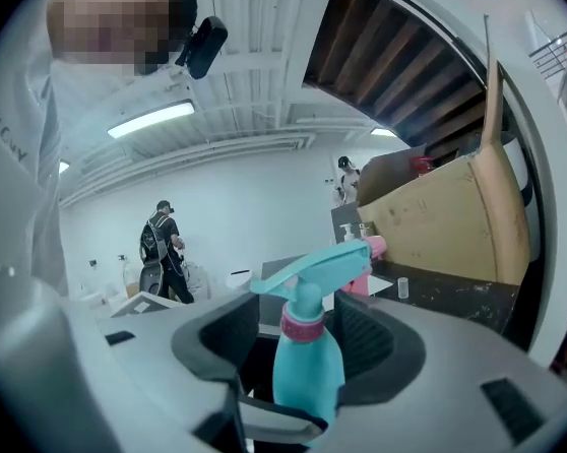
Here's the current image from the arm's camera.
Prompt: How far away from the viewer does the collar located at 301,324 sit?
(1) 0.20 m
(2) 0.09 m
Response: (2)

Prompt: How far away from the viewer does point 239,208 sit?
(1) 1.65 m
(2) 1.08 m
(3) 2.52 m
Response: (3)

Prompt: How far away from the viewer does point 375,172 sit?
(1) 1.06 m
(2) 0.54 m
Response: (2)

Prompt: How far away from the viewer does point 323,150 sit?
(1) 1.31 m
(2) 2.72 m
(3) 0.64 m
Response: (2)

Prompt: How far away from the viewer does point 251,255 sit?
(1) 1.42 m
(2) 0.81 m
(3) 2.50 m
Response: (3)

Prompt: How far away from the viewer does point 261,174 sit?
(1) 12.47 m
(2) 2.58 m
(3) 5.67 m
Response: (2)

